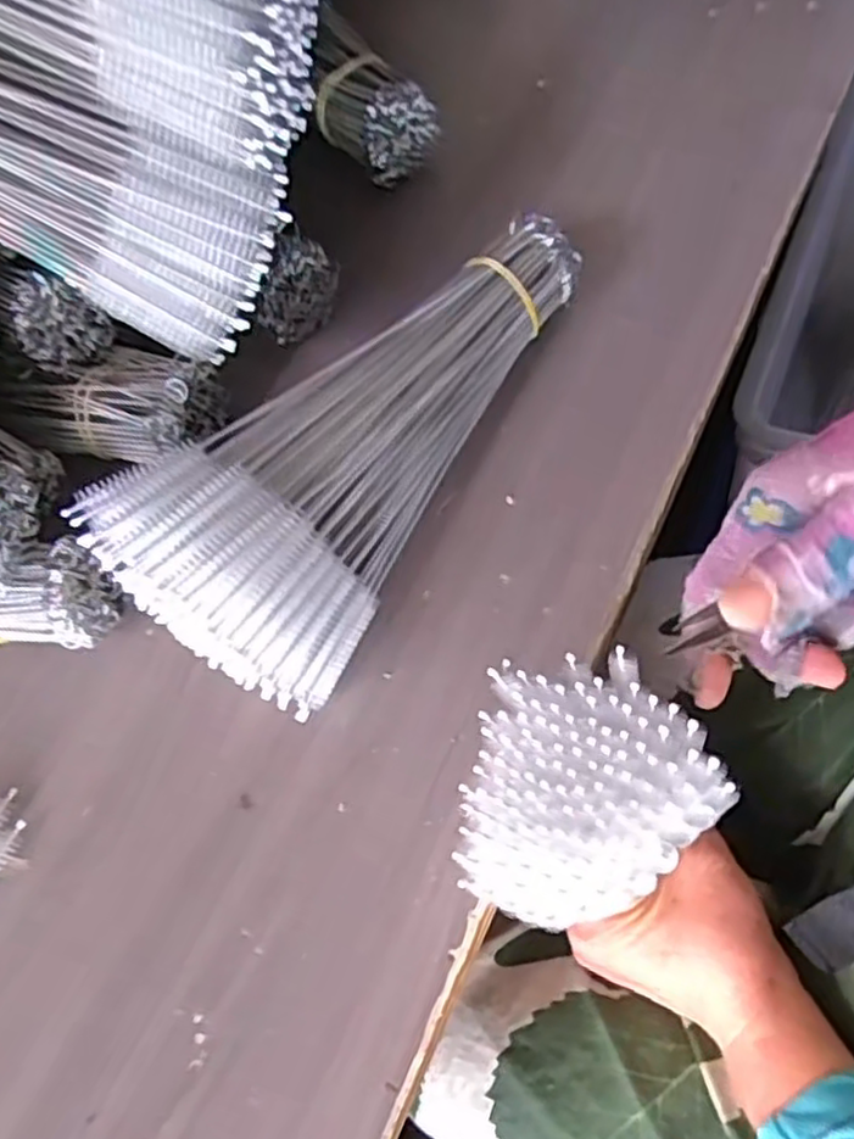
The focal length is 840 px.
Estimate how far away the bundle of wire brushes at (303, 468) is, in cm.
36.3
